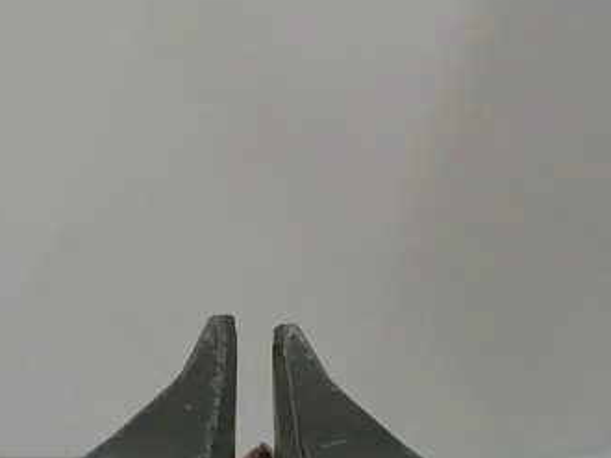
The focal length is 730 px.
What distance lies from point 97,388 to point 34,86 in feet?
1.138

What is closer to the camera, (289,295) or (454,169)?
(454,169)

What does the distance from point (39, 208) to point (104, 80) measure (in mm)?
154

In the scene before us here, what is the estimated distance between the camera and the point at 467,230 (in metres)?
0.601

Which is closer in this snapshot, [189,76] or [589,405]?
[189,76]

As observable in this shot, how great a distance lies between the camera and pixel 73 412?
0.812 meters

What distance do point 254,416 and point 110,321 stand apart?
2.178 ft

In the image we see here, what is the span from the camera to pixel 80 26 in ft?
1.864

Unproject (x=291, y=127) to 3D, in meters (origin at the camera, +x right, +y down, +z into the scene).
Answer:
(-0.012, -0.080, 0.581)

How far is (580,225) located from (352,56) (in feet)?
0.732

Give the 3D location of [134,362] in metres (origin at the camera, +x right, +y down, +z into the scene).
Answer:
(-0.181, 0.141, 0.751)

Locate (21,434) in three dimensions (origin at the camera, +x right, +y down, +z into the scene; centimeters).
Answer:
(-34.6, 25.0, 85.2)

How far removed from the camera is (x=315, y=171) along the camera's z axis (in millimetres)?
597

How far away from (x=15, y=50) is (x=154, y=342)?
1.015 feet

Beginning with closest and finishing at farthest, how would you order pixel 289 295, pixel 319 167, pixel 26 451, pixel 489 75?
pixel 489 75
pixel 319 167
pixel 289 295
pixel 26 451

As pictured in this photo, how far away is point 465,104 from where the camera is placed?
54.6cm

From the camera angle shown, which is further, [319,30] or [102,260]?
[102,260]

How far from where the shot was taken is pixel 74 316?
2.401 ft

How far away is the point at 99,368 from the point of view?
2.507 feet

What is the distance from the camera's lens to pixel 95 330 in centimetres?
73.7

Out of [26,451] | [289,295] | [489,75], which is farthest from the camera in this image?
[26,451]

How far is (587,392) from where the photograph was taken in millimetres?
664

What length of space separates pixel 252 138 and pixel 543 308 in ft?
0.937
